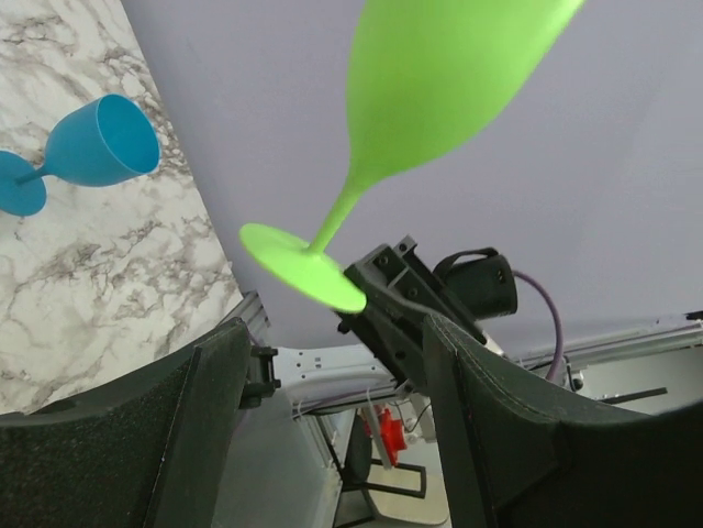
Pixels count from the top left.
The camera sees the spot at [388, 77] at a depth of 17.9 cm.
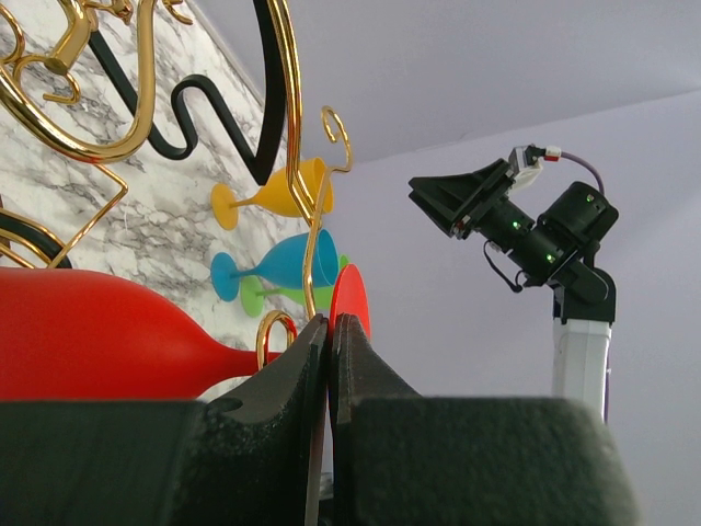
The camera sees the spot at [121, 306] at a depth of 15.0 cm.
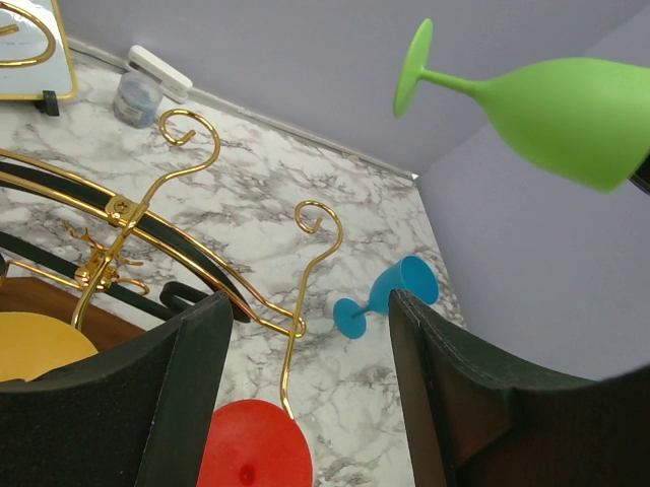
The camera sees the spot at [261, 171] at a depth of 73.1 cm.
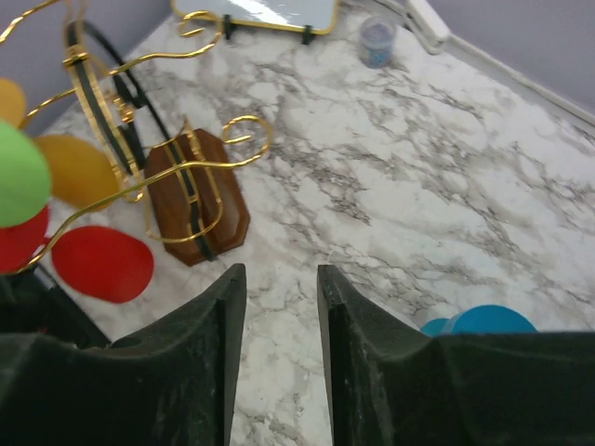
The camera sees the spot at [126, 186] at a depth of 31.7 cm.
